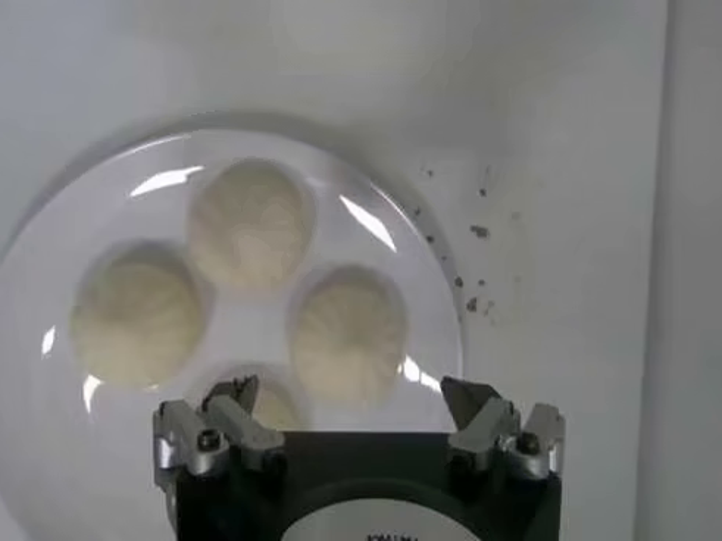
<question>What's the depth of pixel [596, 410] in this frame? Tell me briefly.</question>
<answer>It's 39.1 cm away.</answer>
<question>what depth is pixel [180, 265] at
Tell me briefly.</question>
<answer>Pixel [180, 265] sits about 31.7 cm away.</answer>
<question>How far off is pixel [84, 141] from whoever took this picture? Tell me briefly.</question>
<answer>Close to 31.0 cm.</answer>
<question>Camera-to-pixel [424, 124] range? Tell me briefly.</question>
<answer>I'd estimate 36.1 cm.</answer>
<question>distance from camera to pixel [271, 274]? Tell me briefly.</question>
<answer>33.1 cm from the camera.</answer>
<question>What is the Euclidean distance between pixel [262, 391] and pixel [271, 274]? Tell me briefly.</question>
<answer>Just about 8.2 cm.</answer>
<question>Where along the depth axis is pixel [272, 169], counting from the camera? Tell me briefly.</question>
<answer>Close to 32.1 cm.</answer>
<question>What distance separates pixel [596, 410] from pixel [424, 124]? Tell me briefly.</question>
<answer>~26.2 cm</answer>
